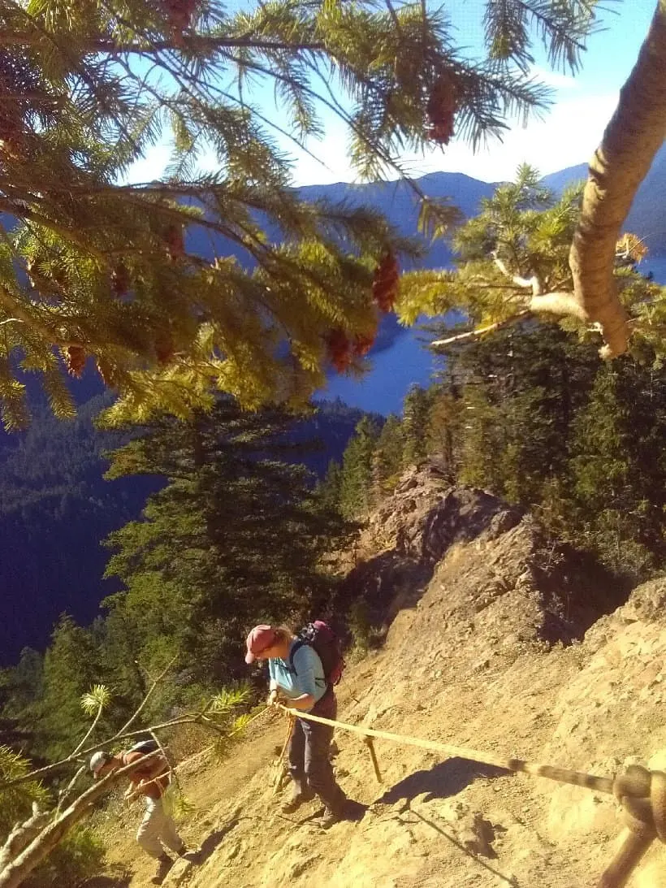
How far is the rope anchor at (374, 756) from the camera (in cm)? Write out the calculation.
Opposite edges: (367, 735), (382, 783)
Real size ≈ 37.4 cm
Size in pixels = sqrt((382 - 367)^2 + (783 - 735)^2) = 50 px
Focal length ≈ 610 px
Distance from the camera = focal length * real size / size in pixels = 610 * 37.4 / 50 = 456.3 cm
